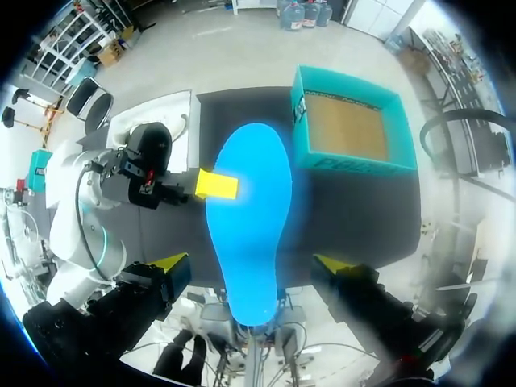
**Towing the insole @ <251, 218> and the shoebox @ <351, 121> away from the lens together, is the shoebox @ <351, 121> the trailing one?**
No.

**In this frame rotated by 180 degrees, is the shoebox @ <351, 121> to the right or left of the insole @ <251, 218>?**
Left.

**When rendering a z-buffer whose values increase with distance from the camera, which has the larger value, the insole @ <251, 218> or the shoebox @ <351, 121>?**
The shoebox.

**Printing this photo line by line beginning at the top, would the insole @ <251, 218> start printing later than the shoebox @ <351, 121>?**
Yes.

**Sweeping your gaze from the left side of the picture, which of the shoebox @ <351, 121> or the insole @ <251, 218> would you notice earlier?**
The insole.

